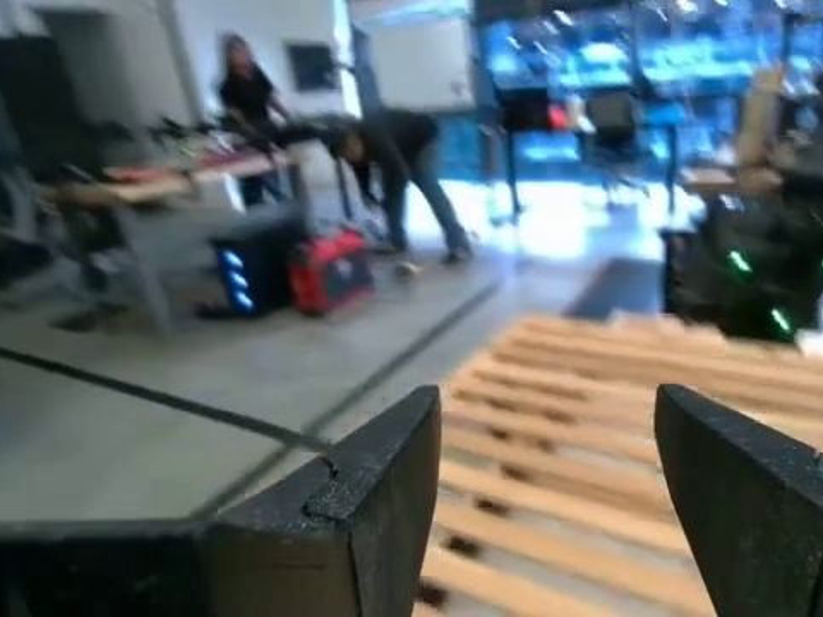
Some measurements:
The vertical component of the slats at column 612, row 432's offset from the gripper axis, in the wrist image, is 11.9 cm down.
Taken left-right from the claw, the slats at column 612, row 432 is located 5.6 cm right.
